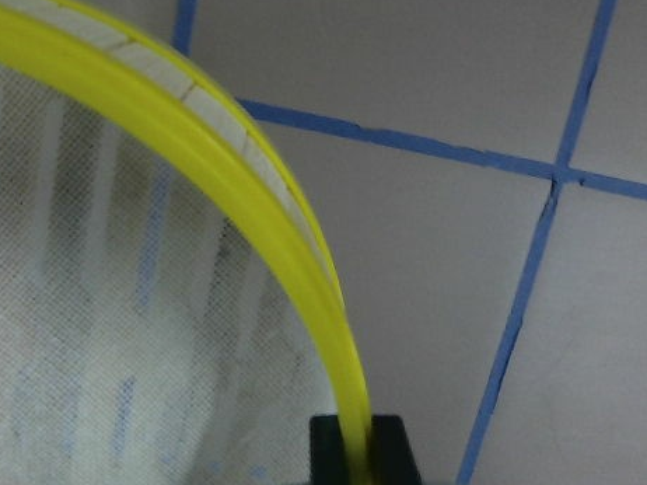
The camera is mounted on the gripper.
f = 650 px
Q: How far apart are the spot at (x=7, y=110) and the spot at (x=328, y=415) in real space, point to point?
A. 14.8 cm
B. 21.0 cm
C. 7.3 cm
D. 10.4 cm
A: D
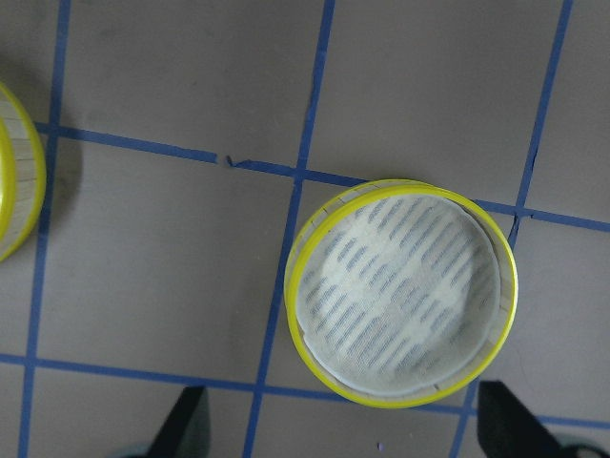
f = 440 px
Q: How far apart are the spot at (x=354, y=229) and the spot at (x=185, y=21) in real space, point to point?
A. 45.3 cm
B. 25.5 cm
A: B
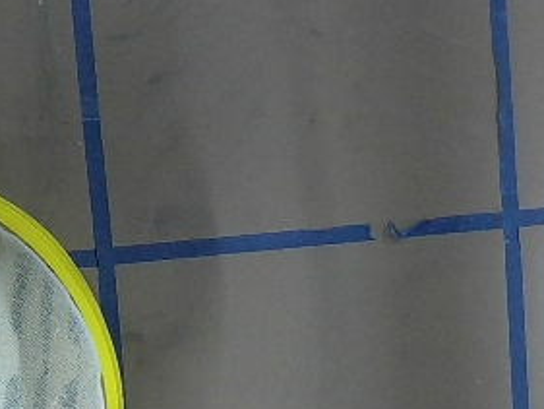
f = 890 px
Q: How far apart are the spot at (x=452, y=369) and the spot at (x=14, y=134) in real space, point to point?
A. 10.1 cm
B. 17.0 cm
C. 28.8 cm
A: C
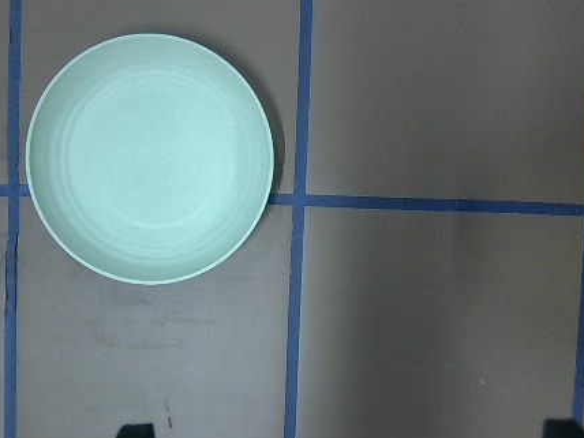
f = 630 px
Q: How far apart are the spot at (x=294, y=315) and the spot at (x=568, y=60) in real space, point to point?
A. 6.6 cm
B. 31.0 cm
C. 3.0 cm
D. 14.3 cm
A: B
